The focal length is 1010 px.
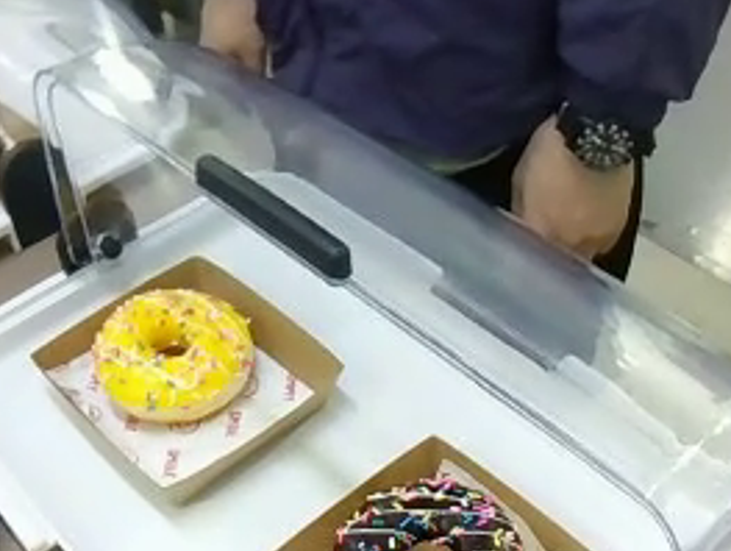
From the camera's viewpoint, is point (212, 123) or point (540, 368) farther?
point (212, 123)

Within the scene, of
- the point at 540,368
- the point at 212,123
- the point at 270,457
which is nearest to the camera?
the point at 540,368

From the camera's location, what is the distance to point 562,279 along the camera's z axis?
42.4cm

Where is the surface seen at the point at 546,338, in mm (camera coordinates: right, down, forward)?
(73, 25, 402)

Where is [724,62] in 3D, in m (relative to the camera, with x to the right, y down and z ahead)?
(0.870, -0.511, 2.295)

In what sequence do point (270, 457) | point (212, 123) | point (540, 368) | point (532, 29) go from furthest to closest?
1. point (532, 29)
2. point (270, 457)
3. point (212, 123)
4. point (540, 368)

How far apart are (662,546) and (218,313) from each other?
0.939 ft

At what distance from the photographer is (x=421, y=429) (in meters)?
0.566

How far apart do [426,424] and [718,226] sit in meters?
1.445

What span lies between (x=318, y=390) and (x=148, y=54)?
219 millimetres

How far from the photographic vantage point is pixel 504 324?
407mm

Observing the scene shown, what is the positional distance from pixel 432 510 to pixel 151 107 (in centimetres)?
25.1

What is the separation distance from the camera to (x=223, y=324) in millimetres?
588

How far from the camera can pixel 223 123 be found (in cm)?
50.4

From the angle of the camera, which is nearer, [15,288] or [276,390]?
[276,390]

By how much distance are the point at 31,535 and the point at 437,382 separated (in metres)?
0.248

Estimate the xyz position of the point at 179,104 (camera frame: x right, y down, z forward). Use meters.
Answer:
(-0.097, -0.091, 0.521)

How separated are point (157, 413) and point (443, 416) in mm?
163

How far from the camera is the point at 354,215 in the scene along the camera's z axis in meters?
0.448

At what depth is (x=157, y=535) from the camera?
0.517m

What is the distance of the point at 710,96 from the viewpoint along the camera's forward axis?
2.180m

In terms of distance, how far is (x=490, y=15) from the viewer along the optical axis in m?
0.632
